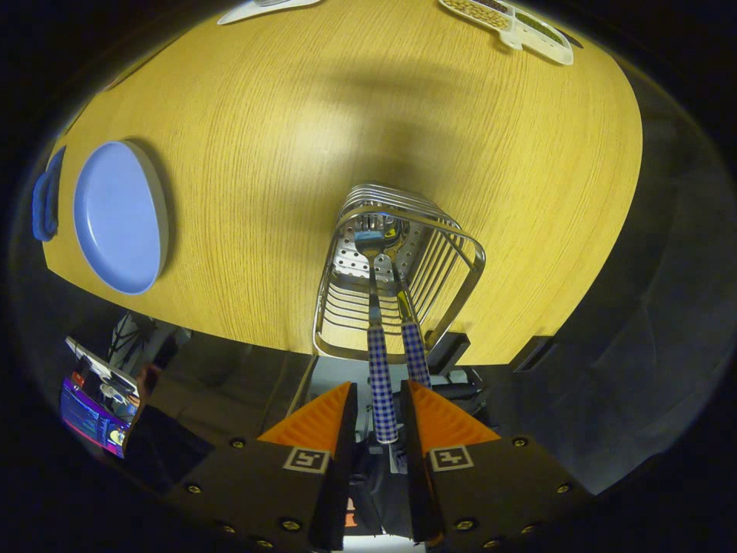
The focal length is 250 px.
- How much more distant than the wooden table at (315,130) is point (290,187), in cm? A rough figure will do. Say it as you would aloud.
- three centimetres
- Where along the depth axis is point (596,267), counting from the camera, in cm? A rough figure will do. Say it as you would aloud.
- twenty-seven centimetres
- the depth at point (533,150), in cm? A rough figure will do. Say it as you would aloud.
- nineteen centimetres
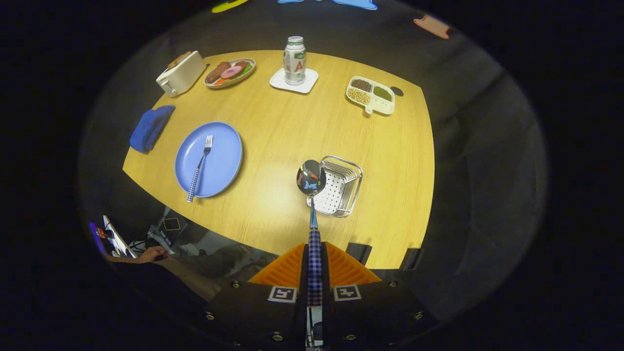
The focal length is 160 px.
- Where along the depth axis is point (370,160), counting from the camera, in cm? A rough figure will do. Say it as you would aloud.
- thirty-eight centimetres
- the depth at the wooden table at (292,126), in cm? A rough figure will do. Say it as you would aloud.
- thirty-eight centimetres
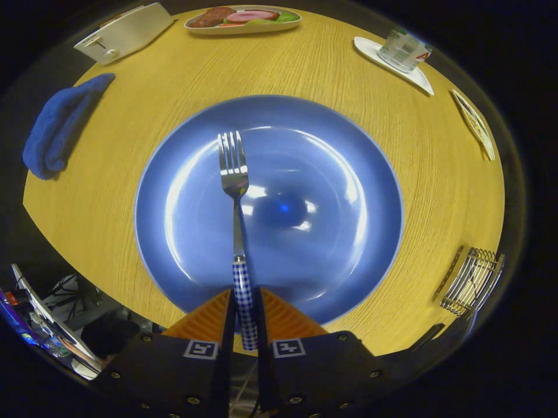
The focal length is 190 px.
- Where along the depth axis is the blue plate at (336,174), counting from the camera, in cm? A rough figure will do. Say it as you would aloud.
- fourteen centimetres
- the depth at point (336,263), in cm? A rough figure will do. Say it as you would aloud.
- thirteen centimetres
